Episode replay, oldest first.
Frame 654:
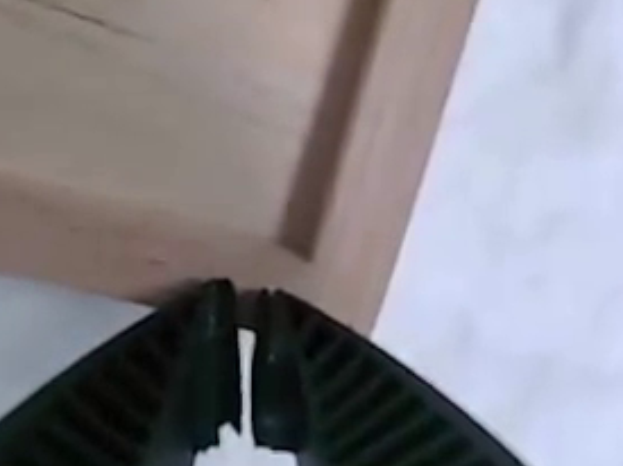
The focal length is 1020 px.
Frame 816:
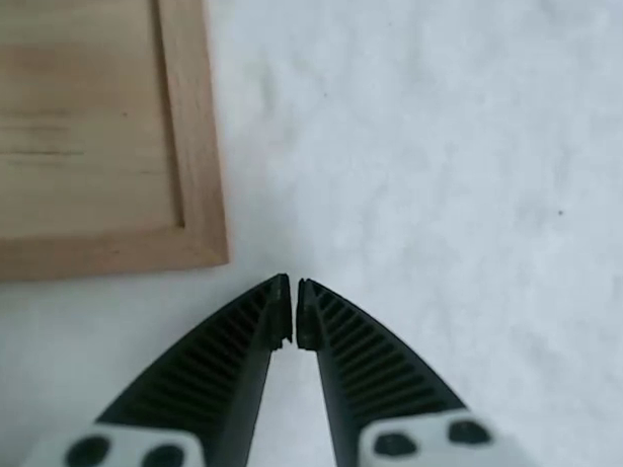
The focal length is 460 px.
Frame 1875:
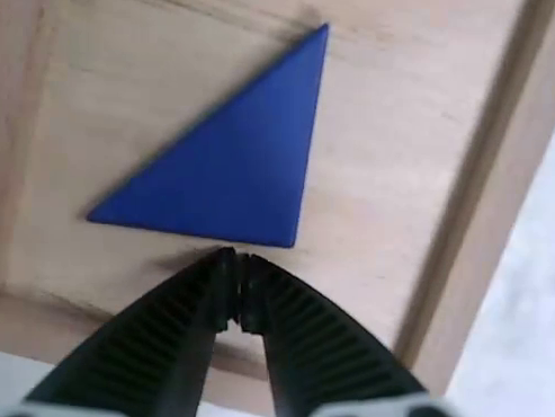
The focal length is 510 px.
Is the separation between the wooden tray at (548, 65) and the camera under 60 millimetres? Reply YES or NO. NO.
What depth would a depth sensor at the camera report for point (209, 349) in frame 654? The depth is 117 millimetres.
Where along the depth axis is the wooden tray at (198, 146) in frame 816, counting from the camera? Approximately 116 millimetres.
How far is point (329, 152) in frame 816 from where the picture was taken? It's 121 millimetres away.
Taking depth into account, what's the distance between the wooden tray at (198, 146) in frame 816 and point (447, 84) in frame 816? Roughly 66 millimetres in a straight line.
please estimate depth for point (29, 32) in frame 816 It's about 113 millimetres away.
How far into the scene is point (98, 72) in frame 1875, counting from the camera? Around 106 millimetres.
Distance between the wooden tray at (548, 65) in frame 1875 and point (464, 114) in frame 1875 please Around 19 millimetres.
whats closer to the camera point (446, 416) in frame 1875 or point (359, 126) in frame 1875 point (446, 416) in frame 1875
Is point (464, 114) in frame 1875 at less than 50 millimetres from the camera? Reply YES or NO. NO.
